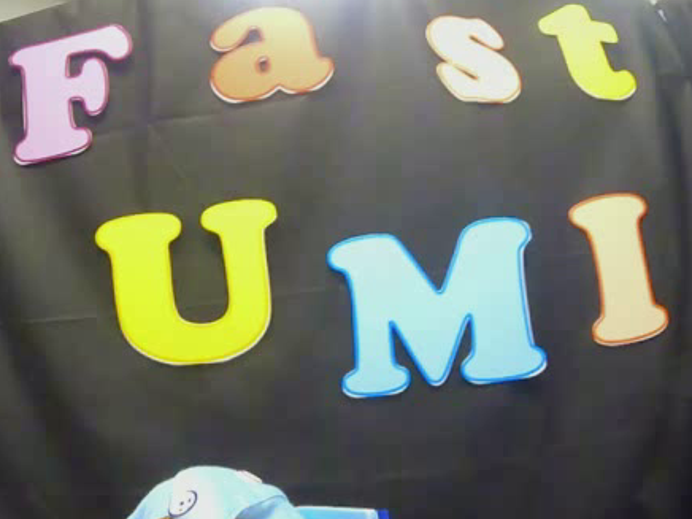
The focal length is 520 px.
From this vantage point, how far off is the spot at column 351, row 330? About 0.870 m.
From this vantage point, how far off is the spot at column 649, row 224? About 0.884 m.
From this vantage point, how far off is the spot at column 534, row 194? About 0.894 m.
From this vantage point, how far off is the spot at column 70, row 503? About 0.771 m.
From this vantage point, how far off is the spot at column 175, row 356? About 0.852 m.
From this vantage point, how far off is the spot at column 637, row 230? About 0.883 m.
